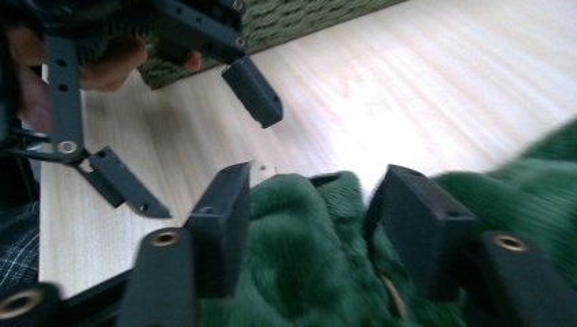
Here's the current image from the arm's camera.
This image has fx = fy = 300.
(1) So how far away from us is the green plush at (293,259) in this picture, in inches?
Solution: 4.8 in.
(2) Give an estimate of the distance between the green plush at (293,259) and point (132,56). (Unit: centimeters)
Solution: 15.0 cm.
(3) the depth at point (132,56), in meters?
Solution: 0.176 m.
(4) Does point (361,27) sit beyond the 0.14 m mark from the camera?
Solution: Yes.
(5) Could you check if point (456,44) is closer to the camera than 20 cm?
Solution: No.
